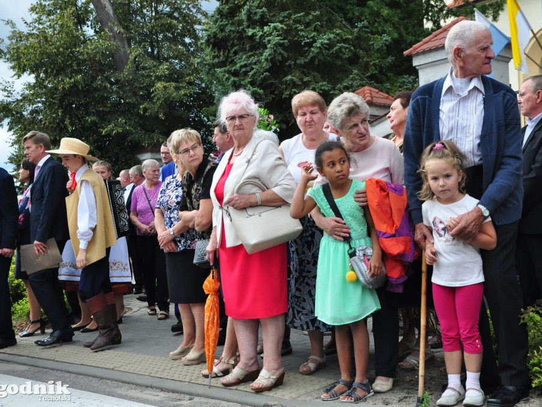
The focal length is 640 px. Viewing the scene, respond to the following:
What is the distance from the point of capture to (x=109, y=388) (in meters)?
5.18

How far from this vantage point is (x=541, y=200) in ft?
15.5

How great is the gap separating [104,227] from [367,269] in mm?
3666

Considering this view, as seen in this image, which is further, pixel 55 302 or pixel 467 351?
pixel 55 302

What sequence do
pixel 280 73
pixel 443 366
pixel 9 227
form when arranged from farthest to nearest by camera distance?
pixel 280 73 > pixel 9 227 > pixel 443 366

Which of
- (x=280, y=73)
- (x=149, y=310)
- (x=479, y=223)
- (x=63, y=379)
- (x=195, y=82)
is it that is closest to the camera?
(x=479, y=223)

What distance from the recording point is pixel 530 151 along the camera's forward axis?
4.92 meters

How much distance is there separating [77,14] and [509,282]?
102 ft

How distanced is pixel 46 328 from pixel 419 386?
233 inches

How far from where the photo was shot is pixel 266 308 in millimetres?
4676

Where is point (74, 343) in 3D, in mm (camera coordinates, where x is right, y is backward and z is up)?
(-2192, -7180, -1560)

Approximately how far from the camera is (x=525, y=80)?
5128mm

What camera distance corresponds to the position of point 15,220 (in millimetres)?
7159

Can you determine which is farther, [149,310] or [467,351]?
[149,310]

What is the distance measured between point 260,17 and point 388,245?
50.9 feet

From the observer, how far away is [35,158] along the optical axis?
7.43 m

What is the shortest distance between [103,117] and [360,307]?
25666mm

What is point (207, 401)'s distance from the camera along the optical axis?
15.0 feet

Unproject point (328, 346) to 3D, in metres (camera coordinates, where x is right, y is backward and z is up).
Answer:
(0.51, -5.74, -1.27)

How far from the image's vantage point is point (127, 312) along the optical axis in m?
9.16

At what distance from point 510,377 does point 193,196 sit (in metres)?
2.95

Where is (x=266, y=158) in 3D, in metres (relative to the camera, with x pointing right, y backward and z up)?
(-0.04, -4.74, 0.33)
